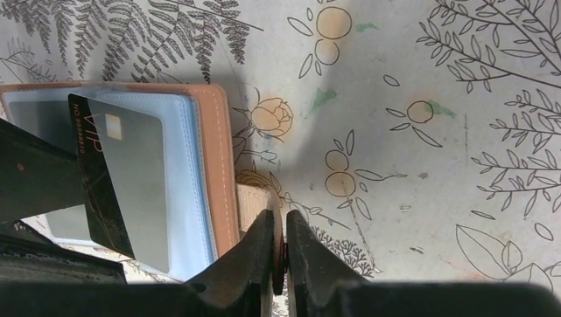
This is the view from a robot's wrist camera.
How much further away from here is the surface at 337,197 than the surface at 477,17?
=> About 41 mm
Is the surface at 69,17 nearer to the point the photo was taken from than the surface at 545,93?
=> Nope
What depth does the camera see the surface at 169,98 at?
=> About 150 mm
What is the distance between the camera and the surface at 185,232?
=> About 170 mm
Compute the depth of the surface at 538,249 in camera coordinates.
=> About 126 mm
